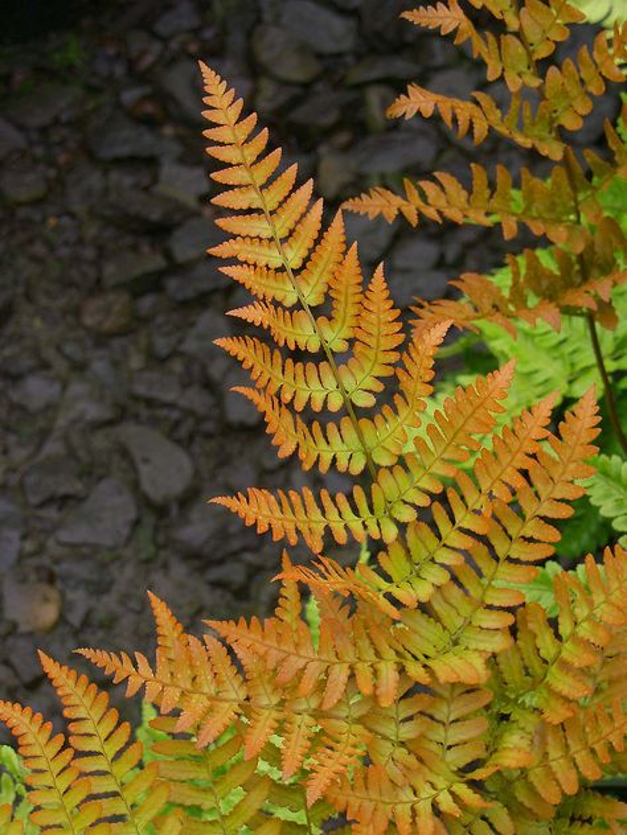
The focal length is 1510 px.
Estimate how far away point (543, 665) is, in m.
0.73
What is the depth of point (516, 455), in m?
0.69
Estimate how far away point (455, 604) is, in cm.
72.8
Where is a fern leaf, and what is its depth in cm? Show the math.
Pixel: (106, 749)
Opposite edges: (42, 653), (147, 825)
Size in the image = sqrt((147 - 42)^2 + (825 - 653)^2) = 202 px
Physical size ≈ 9.5 cm
Distance = focal length * physical size / size in the image = 1510 * 9.5 / 202 = 71.0 cm
